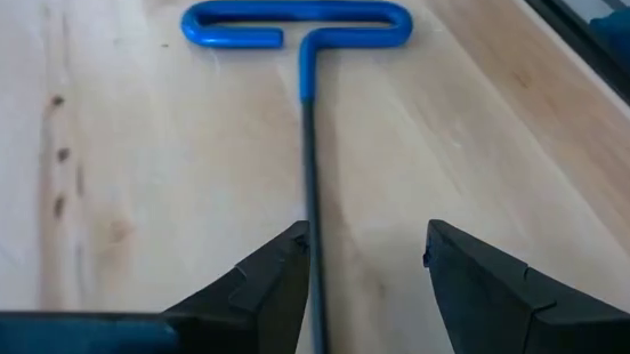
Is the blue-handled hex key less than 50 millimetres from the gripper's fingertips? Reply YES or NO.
NO
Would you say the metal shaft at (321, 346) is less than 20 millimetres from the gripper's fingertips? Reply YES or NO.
NO
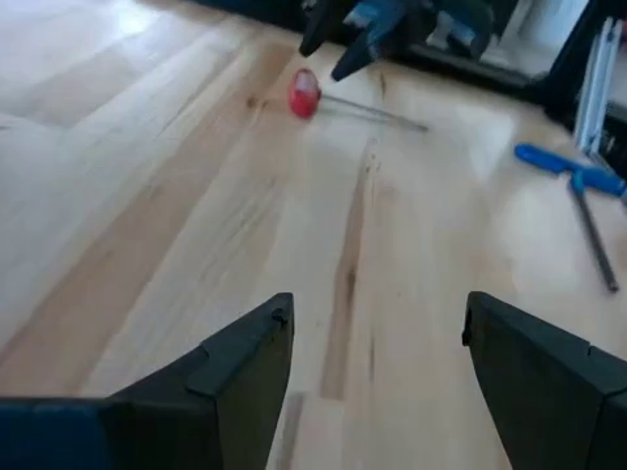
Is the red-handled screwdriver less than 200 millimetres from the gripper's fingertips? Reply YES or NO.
NO
